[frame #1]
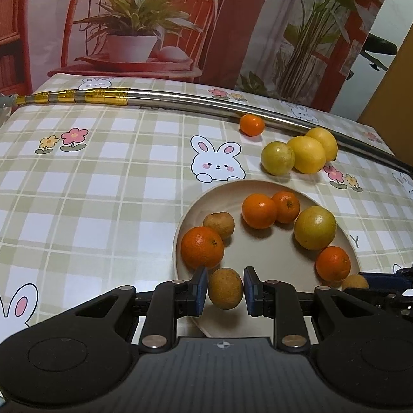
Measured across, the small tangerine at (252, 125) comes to 4 centimetres.
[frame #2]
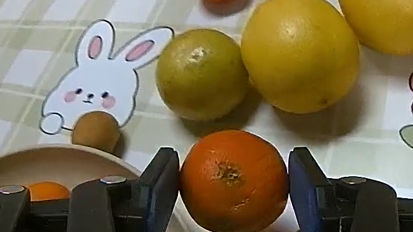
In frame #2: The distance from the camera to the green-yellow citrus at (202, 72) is 25 centimetres.
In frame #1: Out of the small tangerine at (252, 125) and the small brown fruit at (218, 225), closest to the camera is the small brown fruit.
